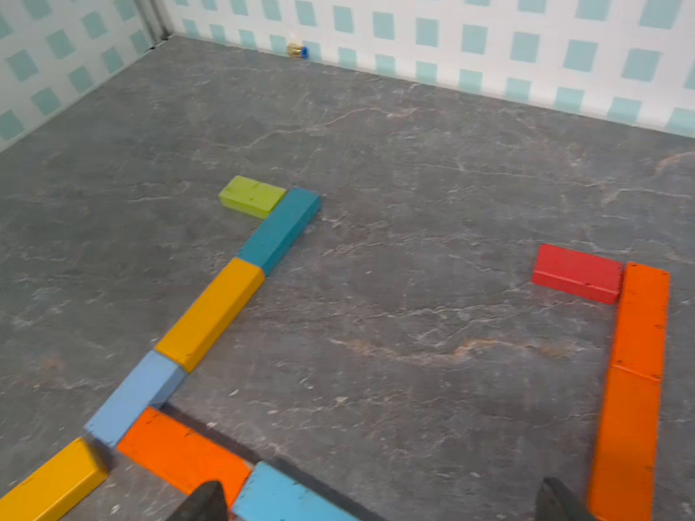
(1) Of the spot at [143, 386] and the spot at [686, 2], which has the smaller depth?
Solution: spot at [143, 386]
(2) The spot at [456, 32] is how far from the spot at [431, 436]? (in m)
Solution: 0.437
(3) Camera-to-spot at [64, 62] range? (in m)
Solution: 0.669
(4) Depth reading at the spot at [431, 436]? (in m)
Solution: 0.272
